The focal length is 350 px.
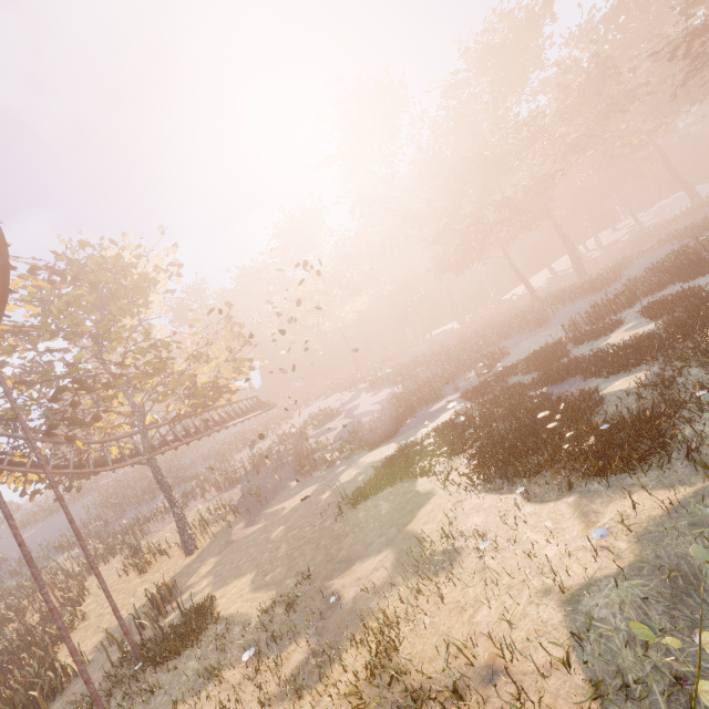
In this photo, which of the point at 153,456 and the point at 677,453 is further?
the point at 153,456

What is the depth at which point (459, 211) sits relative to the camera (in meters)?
42.2

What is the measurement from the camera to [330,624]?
8.96 m

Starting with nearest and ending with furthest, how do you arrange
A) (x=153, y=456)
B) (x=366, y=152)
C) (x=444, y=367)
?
(x=153, y=456), (x=444, y=367), (x=366, y=152)

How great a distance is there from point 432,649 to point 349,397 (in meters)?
37.9

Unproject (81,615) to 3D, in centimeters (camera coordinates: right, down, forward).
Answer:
(-1486, 1420, 1930)

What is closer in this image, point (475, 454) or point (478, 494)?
point (478, 494)

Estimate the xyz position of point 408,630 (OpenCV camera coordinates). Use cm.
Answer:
(103, 530, 680)

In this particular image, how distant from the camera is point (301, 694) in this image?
7113mm

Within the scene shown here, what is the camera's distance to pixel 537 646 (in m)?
4.96

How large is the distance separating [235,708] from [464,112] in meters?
58.6

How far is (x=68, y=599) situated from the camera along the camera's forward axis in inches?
818

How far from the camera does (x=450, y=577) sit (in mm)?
7211

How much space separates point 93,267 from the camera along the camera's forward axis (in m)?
20.4

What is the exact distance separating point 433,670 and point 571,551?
118 inches

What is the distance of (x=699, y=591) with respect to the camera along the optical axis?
190 inches

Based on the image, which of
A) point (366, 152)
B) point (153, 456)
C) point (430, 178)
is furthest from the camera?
point (366, 152)

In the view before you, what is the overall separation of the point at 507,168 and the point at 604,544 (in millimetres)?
48502

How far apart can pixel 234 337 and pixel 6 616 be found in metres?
25.2

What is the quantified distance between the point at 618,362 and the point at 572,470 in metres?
6.57

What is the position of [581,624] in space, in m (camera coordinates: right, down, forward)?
(3.08, 3.67, 4.82)

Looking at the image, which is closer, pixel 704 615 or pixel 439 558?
pixel 704 615

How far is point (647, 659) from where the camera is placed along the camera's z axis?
429 cm
